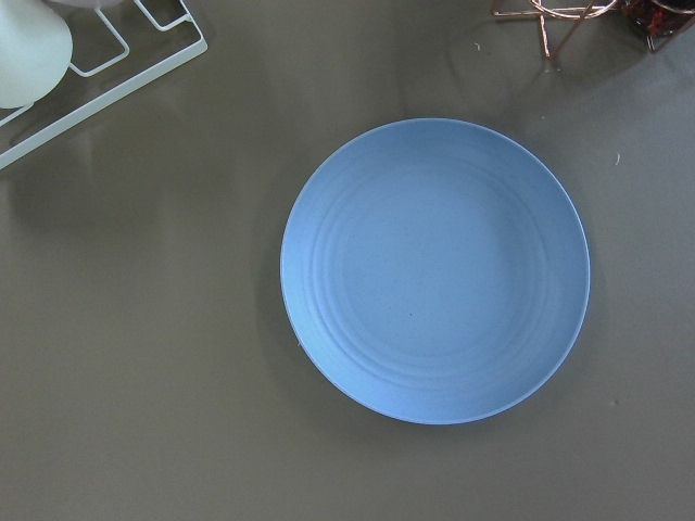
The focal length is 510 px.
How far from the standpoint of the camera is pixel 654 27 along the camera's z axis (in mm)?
410

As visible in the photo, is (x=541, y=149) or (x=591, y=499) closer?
(x=591, y=499)

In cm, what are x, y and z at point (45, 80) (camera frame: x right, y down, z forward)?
(-19.7, -11.9, 32.6)

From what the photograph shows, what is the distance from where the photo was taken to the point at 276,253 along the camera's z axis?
15.57 inches

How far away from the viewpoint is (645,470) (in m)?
0.369

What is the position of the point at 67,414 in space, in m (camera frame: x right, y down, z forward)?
(-0.209, 0.113, 0.376)

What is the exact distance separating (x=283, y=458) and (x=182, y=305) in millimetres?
138

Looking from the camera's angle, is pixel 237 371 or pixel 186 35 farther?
pixel 186 35

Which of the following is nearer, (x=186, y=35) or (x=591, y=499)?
(x=591, y=499)

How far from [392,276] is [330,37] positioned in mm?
207

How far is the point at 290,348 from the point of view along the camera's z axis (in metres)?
0.384

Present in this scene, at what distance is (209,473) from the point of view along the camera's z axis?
37.0 centimetres

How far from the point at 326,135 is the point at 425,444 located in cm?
25.2

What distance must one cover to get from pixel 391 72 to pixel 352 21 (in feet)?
0.184

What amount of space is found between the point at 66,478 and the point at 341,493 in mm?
202

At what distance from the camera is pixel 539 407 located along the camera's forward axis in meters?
0.377

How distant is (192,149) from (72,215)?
0.108 m

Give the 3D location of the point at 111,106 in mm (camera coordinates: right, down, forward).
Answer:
(-194, -128, 413)

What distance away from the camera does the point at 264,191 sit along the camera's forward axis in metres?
0.403

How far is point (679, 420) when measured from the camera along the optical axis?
1.228 feet

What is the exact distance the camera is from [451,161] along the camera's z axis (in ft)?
1.315
